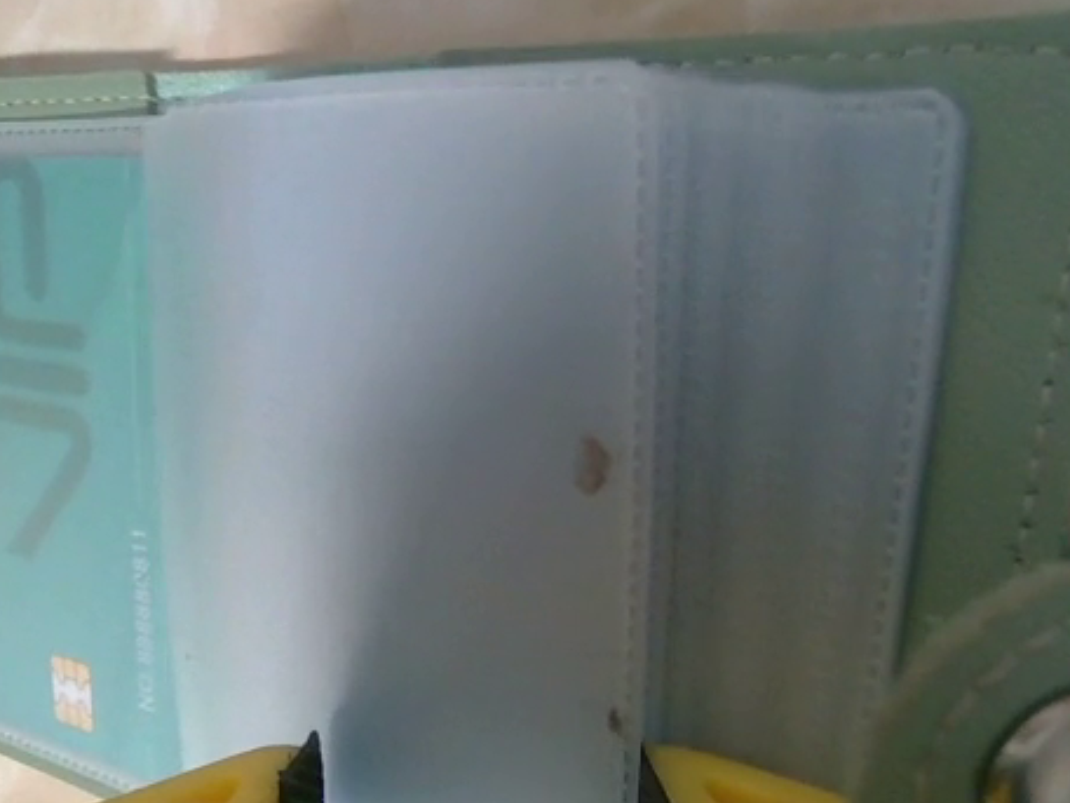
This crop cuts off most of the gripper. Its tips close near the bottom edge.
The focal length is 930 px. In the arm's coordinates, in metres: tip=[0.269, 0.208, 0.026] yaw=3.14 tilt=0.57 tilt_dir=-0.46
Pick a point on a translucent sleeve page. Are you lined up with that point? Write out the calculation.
Translucent sleeve page: pixel (400, 435)
Spot straight below the gripper: (487, 777)
Error right in the image ≈ -0.009 m
Error up in the image ≈ 0.036 m
Image right, in the arm's axes = (cos(yaw), sin(yaw)) = (cos(3.14), sin(3.14)) = (-1.000, 0.002)
Image up, in the arm's axes = (-sin(yaw), cos(yaw)) = (-0.002, -1.000)
Move = error right × image right + error up × image up = -0.009 × (-1.000, 0.002) + 0.036 × (-0.002, -1.000) = (0.009, -0.036) m
Goal = tip + move = (0.269, 0.208) + (0.009, -0.036) = (0.278, 0.172) m
Distance to move = √(0.009² + (-0.036)²) = 0.037 m
Lined up (within 0.02 m)? 0.037 ≥ 0.02, so no
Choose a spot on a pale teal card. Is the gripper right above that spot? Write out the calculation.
Pale teal card: pixel (24, 505)
Spot straight below the gripper: (487, 777)
Error right in the image ≈ -0.078 m
Error up in the image ≈ 0.018 m
Image right, in the arm's axes = (cos(yaw), sin(yaw)) = (cos(3.14), sin(3.14)) = (-1.000, 0.002)
Image up, in the arm's axes = (-sin(yaw), cos(yaw)) = (-0.002, -1.000)
Move = error right × image right + error up × image up = -0.078 × (-1.000, 0.002) + 0.018 × (-0.002, -1.000) = (0.078, -0.018) m
Goal = tip + move = (0.269, 0.208) + (0.078, -0.018) = (0.347, 0.190) m
Distance to move = √(0.078² + (-0.018)²) = 0.080 m
Lined up (within 0.02 m)? 0.080 ≥ 0.02, so no
